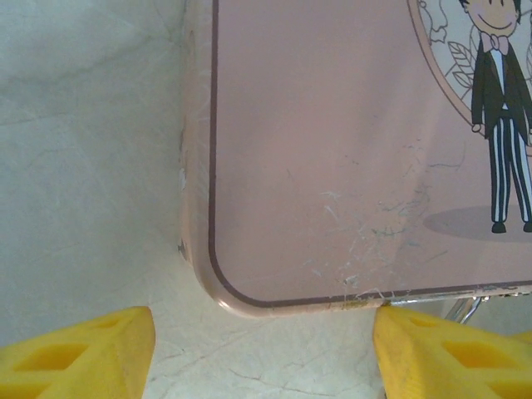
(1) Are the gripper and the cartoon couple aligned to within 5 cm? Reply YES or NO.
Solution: NO
